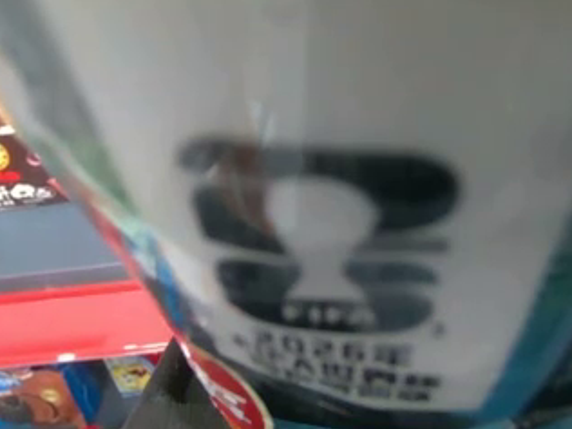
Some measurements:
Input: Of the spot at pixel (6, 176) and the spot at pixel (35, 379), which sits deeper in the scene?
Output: spot at pixel (35, 379)
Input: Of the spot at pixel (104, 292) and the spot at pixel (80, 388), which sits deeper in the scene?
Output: spot at pixel (80, 388)
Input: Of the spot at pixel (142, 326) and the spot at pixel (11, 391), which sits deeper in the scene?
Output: spot at pixel (11, 391)
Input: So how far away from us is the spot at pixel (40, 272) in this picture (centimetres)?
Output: 30.8
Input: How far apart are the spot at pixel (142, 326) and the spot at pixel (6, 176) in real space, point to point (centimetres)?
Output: 10.9
